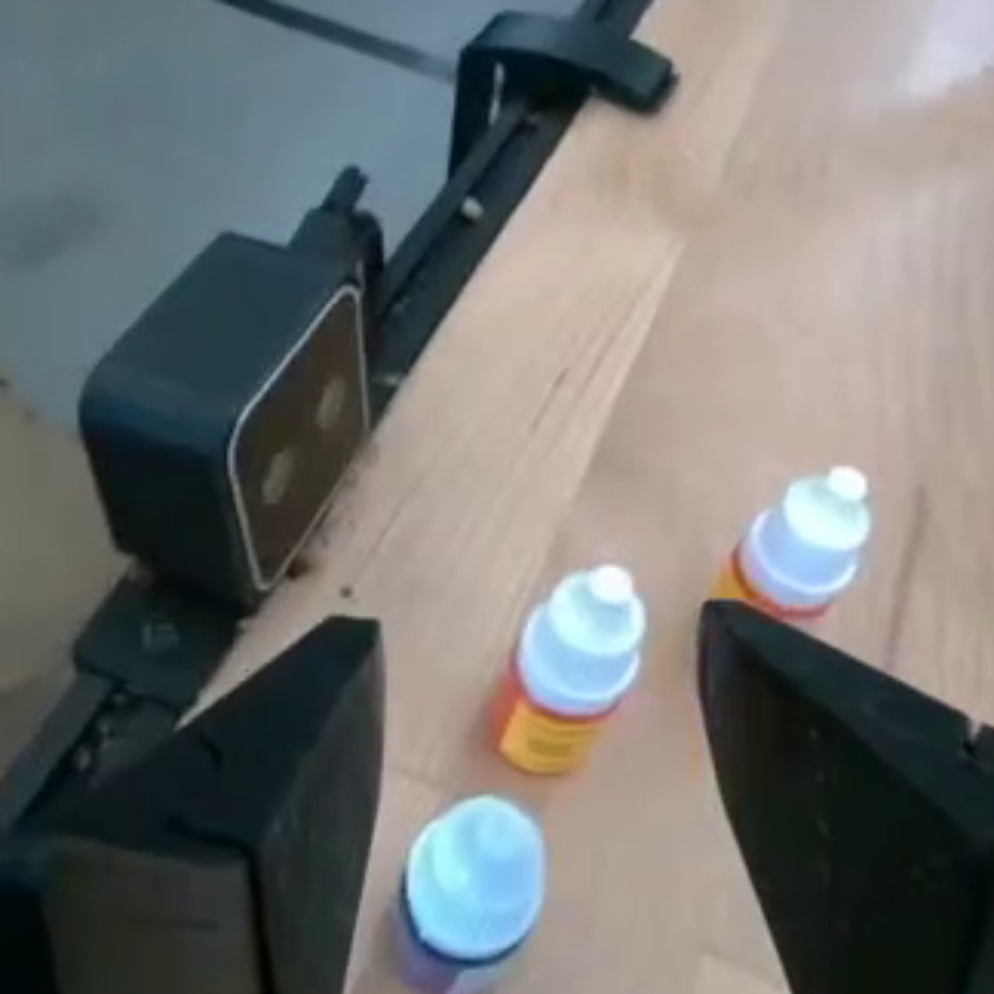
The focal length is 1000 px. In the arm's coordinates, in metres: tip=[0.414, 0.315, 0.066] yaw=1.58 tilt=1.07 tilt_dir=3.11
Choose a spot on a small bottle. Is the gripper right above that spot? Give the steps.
Small bottle: pixel (578, 661)
Going straight down, the gripper lands at: (487, 850)
Offset right in the picture ≈ 0.010 m
Offset up in the picture ≈ 0.015 m
Picture right, in the arm's axes = (cos(yaw), sin(yaw)) = (cos(1.58), sin(1.58)) = (-0.009, 1.000)
Picture up, in the arm's axes = (-sin(yaw), cos(yaw)) = (-1.000, -0.009)
Move = offset right × picture right + offset up × picture up = 0.010 × (-0.009, 1.000) + 0.015 × (-1.000, -0.009) = (-0.015, 0.010) m
New position = tip + move = (0.414, 0.315) + (-0.015, 0.010) = (0.399, 0.325) m
Distance to move = √((-0.015)² + 0.010²) = 0.018 m
Lined up (within 0.02 m)? 0.018 < 0.02, so yes
